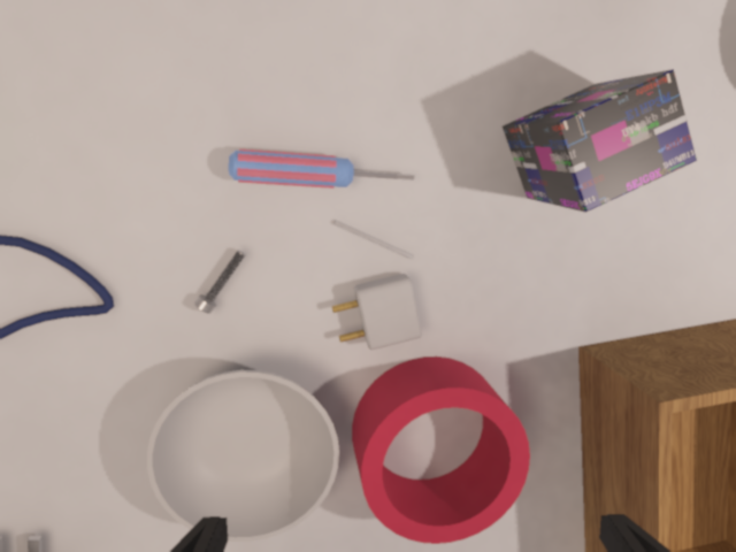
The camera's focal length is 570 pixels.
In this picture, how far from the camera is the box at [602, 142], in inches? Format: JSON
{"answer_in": 10.6}

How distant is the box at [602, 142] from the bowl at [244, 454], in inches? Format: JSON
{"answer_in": 10.7}

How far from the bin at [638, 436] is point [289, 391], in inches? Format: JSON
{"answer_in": 7.9}

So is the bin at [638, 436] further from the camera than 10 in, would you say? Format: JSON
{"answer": true}

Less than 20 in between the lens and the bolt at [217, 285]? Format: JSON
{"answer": true}

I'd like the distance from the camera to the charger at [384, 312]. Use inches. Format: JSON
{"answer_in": 13.0}

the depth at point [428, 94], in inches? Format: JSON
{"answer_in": 12.7}

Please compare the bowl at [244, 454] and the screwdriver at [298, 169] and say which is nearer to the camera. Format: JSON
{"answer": "screwdriver"}

